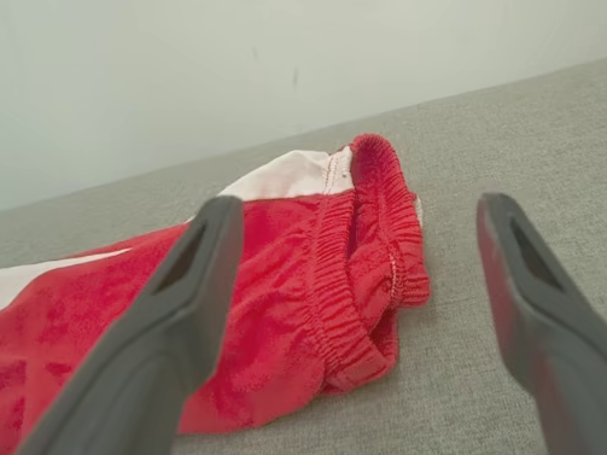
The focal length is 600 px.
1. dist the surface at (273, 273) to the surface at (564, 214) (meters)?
0.138
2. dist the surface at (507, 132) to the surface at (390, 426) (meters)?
0.207
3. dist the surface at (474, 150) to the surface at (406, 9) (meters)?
0.255
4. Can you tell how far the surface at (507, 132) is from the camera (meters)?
0.349
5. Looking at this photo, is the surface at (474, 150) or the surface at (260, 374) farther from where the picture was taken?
surface at (474, 150)
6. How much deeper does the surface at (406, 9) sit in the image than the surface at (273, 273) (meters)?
0.300
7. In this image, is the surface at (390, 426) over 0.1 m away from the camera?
yes
